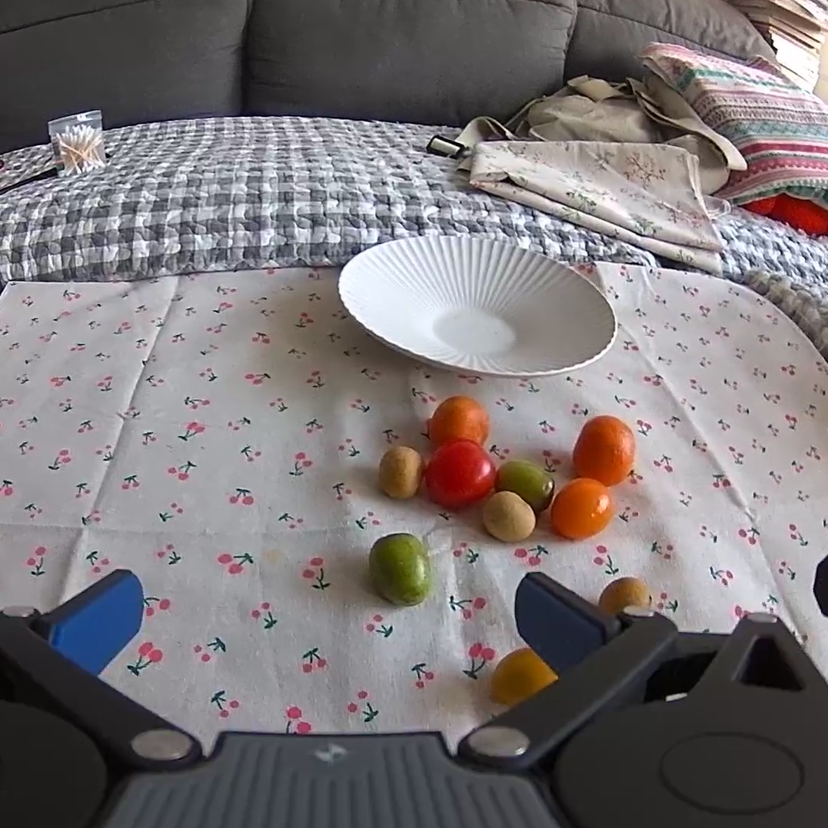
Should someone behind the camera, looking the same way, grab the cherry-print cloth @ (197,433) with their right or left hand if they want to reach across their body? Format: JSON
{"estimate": "right"}
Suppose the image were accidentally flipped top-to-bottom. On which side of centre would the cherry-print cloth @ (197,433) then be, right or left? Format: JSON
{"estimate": "left"}
